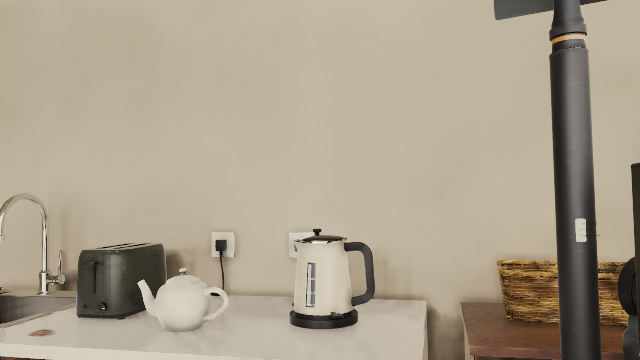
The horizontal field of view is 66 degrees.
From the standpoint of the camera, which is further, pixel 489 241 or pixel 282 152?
pixel 282 152

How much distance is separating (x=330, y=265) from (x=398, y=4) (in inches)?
34.97

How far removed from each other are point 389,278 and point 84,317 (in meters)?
0.897

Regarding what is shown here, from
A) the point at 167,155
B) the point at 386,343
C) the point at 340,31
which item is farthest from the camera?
the point at 167,155

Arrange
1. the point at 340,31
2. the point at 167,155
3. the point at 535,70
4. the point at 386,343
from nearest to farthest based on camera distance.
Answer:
the point at 386,343 < the point at 535,70 < the point at 340,31 < the point at 167,155

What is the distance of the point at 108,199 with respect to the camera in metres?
1.816

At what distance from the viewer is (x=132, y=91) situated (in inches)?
71.20

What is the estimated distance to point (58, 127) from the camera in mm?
1876

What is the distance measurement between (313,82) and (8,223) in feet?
4.302

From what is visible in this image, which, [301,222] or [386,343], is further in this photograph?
[301,222]

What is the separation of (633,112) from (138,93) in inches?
63.70

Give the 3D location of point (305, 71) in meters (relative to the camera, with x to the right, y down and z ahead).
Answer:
(-0.049, -0.365, 1.659)

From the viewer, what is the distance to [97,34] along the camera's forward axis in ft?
6.074

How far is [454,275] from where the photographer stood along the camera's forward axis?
152.6 cm

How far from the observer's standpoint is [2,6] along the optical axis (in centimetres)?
195.6

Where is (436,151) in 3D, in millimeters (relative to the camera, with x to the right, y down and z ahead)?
(366, -90, 1551)

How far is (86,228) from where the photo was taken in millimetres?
1833

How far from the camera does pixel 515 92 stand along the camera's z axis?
4.933 feet

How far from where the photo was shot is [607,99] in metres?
1.445

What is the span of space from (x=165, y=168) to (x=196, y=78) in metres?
0.339

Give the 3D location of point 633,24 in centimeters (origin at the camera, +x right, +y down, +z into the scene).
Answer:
(91.2, -45.2, 143.6)

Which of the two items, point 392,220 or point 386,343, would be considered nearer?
point 386,343

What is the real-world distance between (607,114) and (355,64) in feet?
2.522
